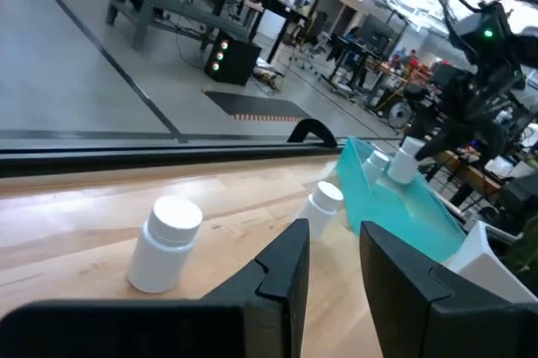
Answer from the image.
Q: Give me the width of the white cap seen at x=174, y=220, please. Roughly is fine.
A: about 3cm
